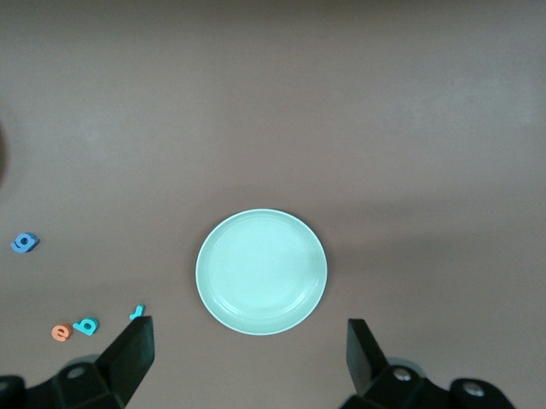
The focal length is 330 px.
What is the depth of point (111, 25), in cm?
46.2
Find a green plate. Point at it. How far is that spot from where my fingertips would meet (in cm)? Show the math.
Where the fingertips would meet: pixel (253, 325), depth: about 16.4 cm
Green plate: pixel (261, 271), depth: about 51.8 cm
Forward = object depth - fingertip depth = 51.8 - 16.4 = 35.4 cm
Right of the fingertips: about -1.1 cm
Down from the fingertips: about 4.3 cm
Straight-line distance = sqrt(forward^2 + right^2 + down^2) = sqrt(35.4^2 + (-1.1)^2 + 4.3^2) = 35.7 cm
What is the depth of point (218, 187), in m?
0.501
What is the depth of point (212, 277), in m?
0.512
